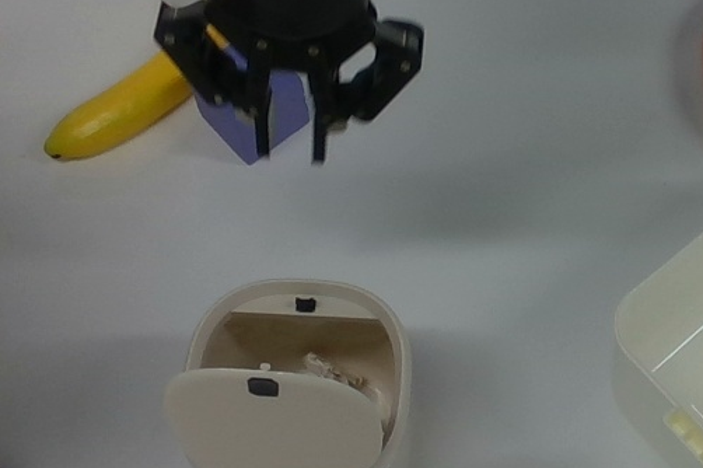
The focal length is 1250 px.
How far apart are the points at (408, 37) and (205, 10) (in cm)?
10.2
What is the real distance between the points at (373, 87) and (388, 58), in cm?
1.9
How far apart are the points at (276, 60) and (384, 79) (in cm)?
5.6
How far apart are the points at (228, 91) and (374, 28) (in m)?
0.095
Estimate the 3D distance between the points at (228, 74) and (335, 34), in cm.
7.9
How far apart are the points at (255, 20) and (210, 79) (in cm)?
8.4
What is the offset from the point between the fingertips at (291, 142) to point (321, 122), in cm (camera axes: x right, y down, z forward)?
2.2, -0.8, -3.3
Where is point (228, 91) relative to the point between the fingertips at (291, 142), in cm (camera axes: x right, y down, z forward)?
-2.6, -2.4, -4.6
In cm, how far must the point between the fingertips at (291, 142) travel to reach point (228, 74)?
6.3
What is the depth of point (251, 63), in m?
0.637
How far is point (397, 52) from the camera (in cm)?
64.0
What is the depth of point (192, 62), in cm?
64.4
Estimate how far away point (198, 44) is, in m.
0.634
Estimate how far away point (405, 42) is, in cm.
64.0
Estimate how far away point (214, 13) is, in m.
0.617
